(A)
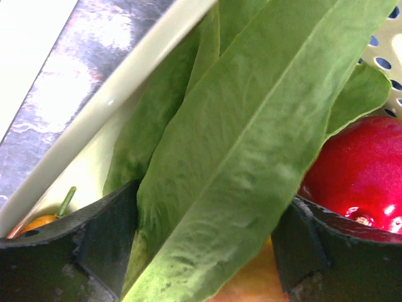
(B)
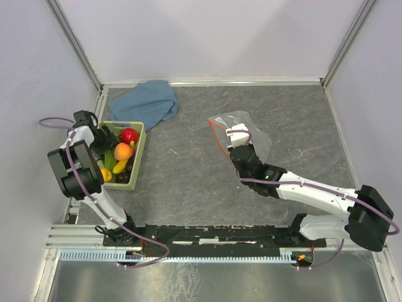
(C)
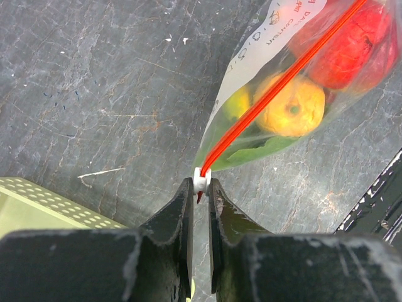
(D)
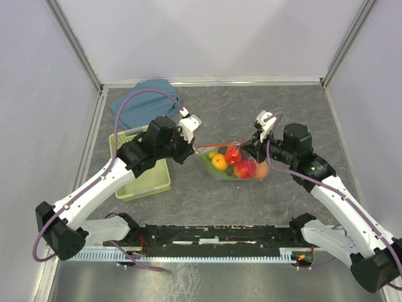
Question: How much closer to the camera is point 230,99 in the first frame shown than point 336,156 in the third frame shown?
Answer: 27.3 centimetres

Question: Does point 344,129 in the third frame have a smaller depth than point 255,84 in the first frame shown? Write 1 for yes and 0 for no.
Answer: 0

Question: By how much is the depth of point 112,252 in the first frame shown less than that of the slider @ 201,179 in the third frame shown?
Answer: 3.2 centimetres

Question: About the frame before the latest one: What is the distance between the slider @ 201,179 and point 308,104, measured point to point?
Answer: approximately 10.1 centimetres

